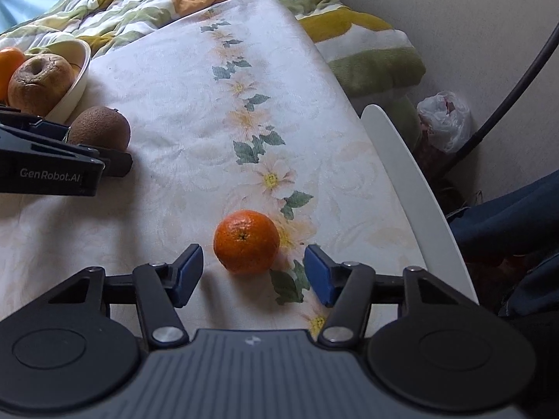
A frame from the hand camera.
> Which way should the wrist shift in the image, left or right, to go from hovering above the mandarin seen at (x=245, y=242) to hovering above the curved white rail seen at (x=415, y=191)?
right
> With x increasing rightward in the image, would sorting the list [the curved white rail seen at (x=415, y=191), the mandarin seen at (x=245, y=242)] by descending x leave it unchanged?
yes
